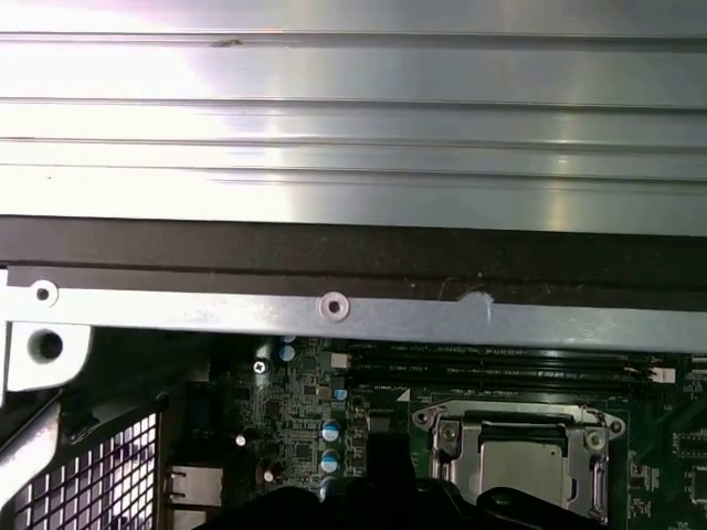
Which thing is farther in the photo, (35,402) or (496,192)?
(496,192)

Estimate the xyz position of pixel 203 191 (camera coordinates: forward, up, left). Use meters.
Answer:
(0.254, 0.047, 0.086)

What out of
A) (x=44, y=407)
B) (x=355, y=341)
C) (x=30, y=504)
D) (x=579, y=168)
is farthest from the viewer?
(x=579, y=168)

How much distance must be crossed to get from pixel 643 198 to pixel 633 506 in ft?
0.52

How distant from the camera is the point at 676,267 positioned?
68mm

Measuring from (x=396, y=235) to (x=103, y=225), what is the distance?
49 mm

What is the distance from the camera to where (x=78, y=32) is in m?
0.25

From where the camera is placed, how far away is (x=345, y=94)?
9.63 inches

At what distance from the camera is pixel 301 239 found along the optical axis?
0.07 metres

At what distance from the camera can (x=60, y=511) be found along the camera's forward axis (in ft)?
0.42

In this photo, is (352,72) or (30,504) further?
(352,72)

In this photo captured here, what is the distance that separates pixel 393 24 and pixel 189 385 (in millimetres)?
217

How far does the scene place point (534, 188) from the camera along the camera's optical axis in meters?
0.24

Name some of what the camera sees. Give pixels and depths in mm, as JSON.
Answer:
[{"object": "cpu", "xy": [533, 465], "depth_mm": 205}]

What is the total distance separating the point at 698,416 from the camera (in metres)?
0.21

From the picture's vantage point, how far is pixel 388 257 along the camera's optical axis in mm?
71

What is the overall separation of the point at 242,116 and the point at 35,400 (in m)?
0.20

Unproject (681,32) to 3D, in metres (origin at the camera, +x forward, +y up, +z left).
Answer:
(0.227, 0.125, -0.172)
